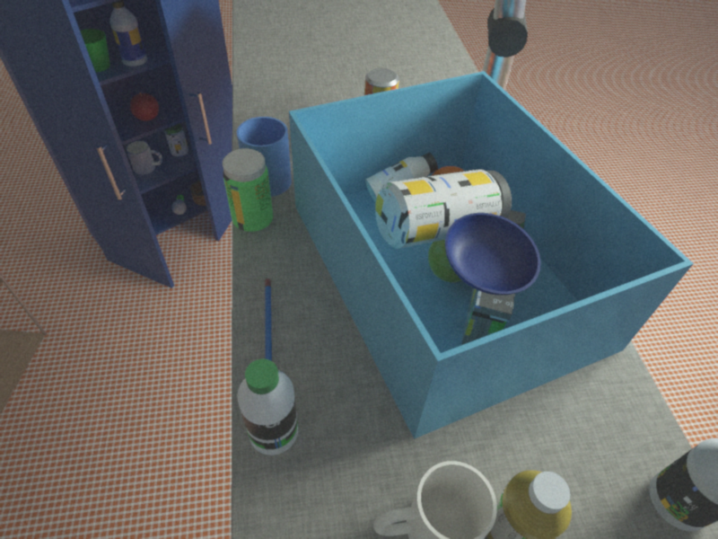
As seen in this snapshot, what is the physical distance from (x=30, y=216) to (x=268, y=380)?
184.2cm

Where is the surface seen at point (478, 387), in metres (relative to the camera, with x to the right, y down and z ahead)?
(0.124, 0.122, 0.541)

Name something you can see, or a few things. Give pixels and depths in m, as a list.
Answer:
- bottle [402,172]: 0.762 m
- mug [271,153]: 0.761 m
- jar [437,205]: 0.583 m

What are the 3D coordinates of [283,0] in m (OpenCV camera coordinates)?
(-0.186, -0.659, 1.278)

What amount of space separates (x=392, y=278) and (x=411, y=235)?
0.093 meters

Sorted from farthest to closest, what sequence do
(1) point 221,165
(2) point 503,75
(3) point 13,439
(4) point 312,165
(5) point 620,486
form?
(1) point 221,165 > (3) point 13,439 > (2) point 503,75 > (4) point 312,165 > (5) point 620,486

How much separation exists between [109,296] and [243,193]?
1.198 m

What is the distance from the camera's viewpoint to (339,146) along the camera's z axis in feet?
2.461

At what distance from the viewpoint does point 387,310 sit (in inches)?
21.13

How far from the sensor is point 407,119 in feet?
2.512

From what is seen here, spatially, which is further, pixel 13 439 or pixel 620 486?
pixel 13 439

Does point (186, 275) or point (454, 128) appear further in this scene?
point (186, 275)

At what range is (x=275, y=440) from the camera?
533 millimetres

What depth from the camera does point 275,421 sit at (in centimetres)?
50.2

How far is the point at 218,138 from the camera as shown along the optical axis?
1675 mm

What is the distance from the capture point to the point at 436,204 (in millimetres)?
583

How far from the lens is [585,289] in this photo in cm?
68.7

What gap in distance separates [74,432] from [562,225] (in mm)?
1346
